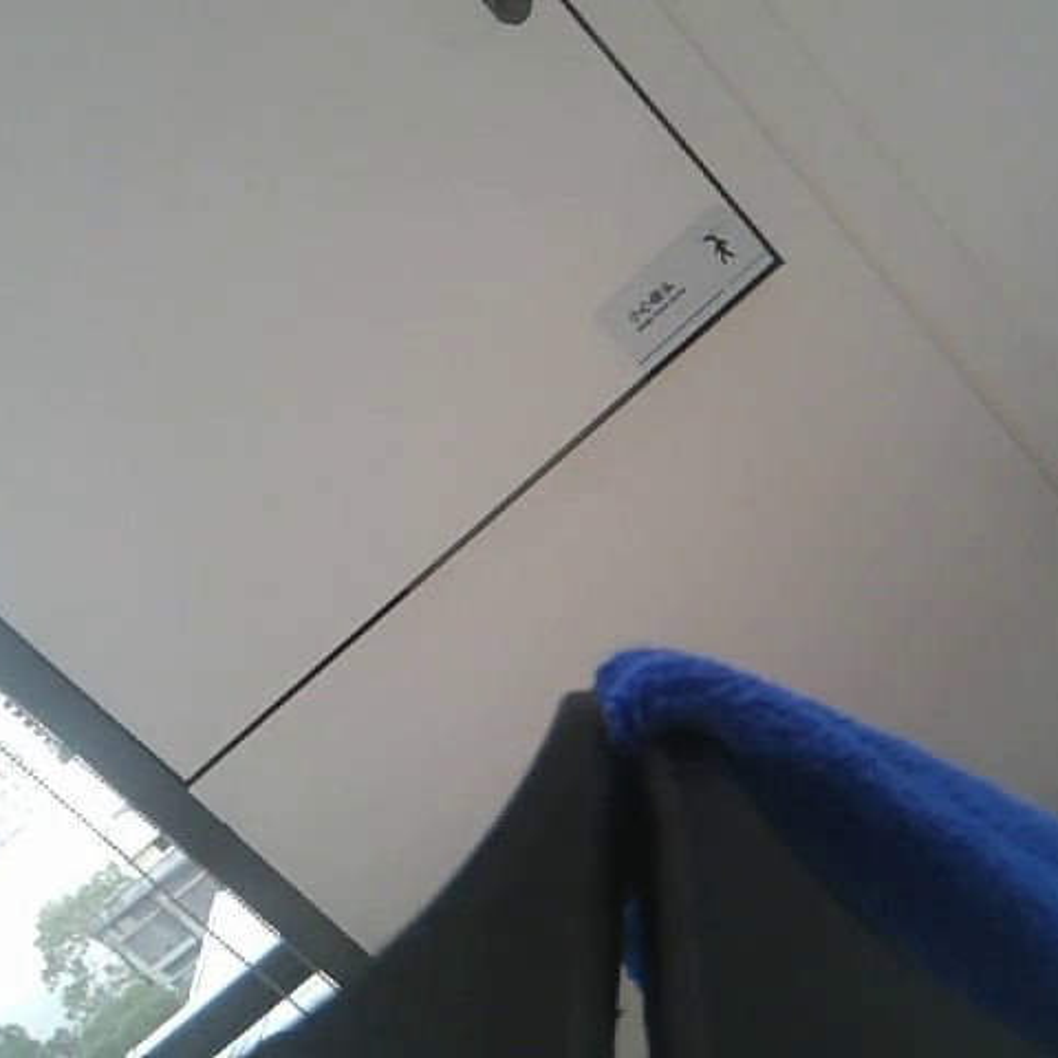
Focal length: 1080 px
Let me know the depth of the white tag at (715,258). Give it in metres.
0.922 m or so.
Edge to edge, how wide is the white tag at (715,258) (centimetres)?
Something like 6.8 cm.
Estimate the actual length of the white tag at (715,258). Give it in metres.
I make the white tag at (715,258) about 0.143 m.
